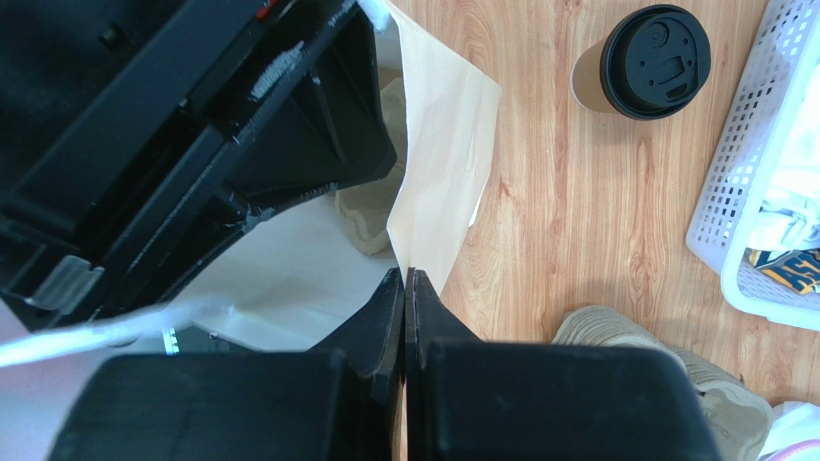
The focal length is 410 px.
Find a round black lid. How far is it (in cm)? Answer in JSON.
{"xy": [656, 58], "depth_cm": 32.2}
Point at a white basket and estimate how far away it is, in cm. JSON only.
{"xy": [781, 63], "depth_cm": 37.1}
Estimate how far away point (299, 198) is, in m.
0.13
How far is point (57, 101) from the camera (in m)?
0.07
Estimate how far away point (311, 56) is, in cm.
9.8
